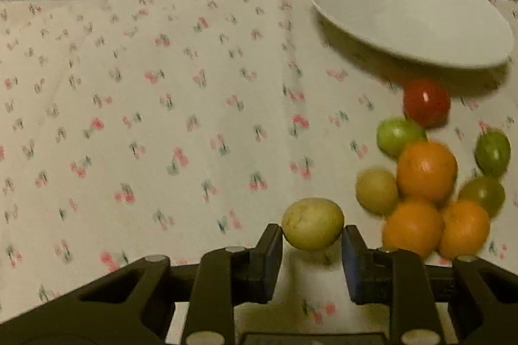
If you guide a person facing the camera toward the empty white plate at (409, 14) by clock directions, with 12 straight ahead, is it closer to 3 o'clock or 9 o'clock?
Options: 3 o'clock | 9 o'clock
9 o'clock

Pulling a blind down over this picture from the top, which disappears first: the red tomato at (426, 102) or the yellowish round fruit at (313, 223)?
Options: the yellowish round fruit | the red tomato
the red tomato

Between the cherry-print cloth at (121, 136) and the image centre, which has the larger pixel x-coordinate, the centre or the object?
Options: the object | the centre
the centre

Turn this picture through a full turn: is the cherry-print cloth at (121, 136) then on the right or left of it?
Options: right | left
left

